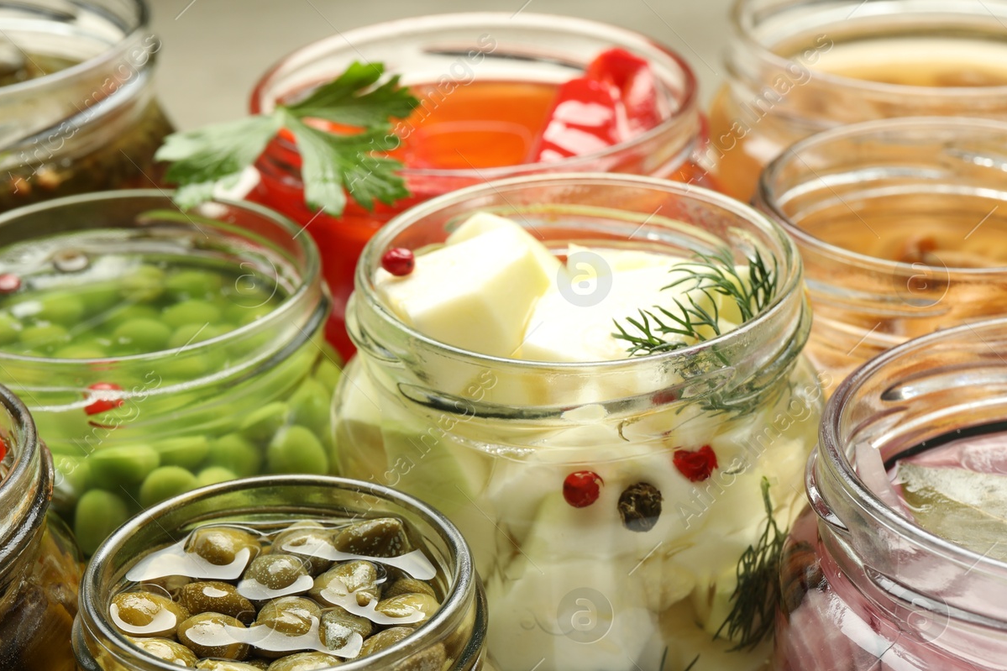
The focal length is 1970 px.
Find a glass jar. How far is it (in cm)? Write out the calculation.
Location: (439, 80)
Edge pixels: (258, 164), (685, 63)
Span in the image = √((685 - 258)² + (164 - 63)²) = 439 px
Real span ≈ 8.9 cm
Distance = focal length · real span / span in the image = 1970 · 8.9 / 439 = 39.9 cm
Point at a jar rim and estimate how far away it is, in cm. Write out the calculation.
Location: (488, 16)
Edge pixels: (270, 69), (697, 96)
Span in the image = √((697 - 270)² + (96 - 69)²) = 428 px
Real span ≈ 8.5 cm
Distance = focal length · real span / span in the image = 1970 · 8.5 / 428 = 39.1 cm
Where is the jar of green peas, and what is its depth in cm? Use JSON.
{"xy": [144, 343], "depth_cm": 33.0}
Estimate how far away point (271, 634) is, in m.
0.265
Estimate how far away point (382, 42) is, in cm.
40.6
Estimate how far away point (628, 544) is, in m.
0.287
